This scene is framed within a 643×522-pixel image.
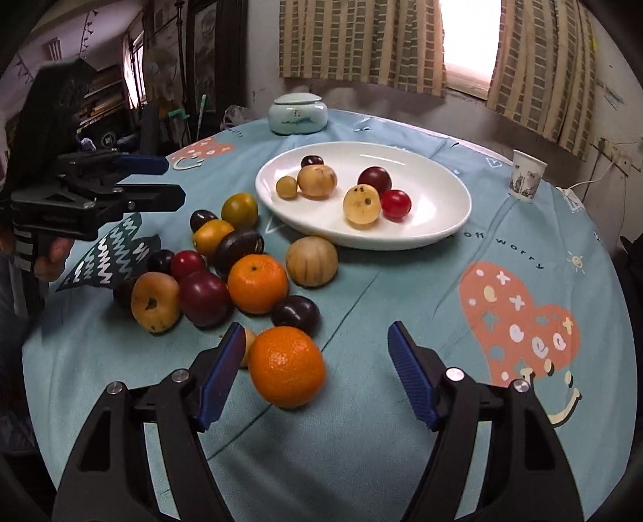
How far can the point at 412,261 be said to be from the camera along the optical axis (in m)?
0.21

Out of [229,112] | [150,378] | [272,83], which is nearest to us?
[150,378]

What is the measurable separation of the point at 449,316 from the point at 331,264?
0.10m

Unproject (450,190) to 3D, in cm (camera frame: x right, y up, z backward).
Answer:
(16.8, 9.2, -27.4)

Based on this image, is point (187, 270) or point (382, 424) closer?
point (382, 424)

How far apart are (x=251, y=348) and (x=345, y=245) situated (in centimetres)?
11.4

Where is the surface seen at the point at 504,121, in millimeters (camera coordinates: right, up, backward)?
(762, 580, -673)

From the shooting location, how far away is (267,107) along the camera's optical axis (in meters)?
1.36

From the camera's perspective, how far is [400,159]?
340 mm

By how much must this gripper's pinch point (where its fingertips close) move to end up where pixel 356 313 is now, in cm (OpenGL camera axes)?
(2.6, -0.1, -4.9)

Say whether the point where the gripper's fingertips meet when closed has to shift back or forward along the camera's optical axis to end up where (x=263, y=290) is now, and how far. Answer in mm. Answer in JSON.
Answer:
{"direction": "forward", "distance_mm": 34}

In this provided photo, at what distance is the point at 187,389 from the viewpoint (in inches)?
2.49

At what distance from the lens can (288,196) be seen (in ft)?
0.89

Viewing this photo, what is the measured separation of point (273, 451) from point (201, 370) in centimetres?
8.0

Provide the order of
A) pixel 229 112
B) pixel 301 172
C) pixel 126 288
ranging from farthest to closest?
pixel 229 112, pixel 301 172, pixel 126 288

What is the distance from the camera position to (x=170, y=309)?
15.9 centimetres

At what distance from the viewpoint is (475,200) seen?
0.31 metres

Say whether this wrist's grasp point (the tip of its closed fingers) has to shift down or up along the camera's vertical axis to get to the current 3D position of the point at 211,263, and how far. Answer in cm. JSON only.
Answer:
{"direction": "up", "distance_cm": 3.5}

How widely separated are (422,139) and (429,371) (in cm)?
56.2

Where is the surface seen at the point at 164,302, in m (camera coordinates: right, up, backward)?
(-0.115, -0.030, -0.157)

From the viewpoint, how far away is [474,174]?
372 mm

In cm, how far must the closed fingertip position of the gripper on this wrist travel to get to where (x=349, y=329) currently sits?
4.6

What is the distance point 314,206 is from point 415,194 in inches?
5.35

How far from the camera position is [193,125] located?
1.51 m

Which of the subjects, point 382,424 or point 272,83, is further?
point 272,83

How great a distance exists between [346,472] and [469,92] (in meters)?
1.19

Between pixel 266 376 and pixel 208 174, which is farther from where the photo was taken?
pixel 208 174
